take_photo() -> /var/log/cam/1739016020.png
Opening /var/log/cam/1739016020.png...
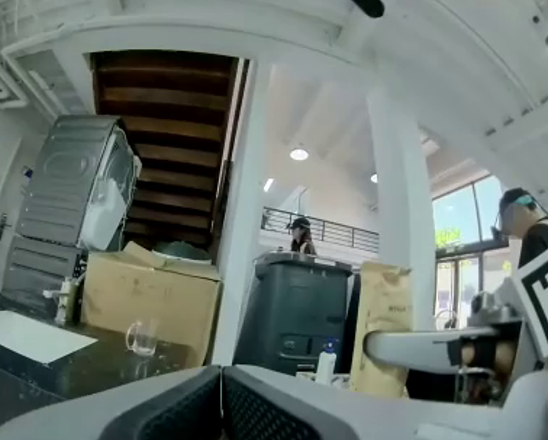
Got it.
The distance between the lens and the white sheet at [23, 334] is 11.6 in.
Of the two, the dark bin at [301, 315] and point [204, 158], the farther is point [204, 158].
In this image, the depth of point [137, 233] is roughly 102.0 in.
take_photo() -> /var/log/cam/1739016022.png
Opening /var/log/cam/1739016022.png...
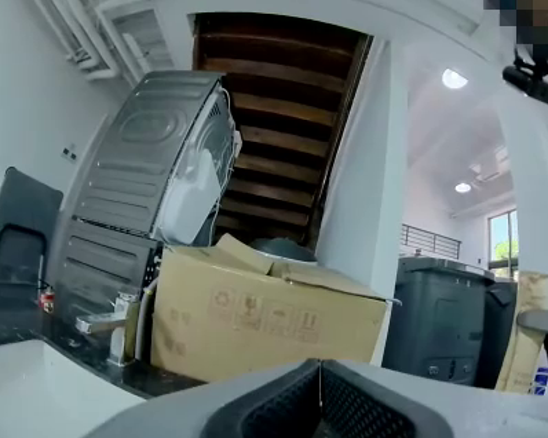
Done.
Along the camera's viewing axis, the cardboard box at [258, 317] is 15.4 in out.
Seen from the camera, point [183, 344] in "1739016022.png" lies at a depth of 16.2 in.
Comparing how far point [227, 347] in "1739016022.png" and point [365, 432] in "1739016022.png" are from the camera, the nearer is point [365, 432] in "1739016022.png".
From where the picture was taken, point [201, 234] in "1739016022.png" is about 42.5 in away.
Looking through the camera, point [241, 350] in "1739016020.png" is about 47.2 in away.
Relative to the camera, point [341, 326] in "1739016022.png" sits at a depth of 14.4 in.
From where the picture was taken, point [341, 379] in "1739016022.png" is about 2.7 in away.
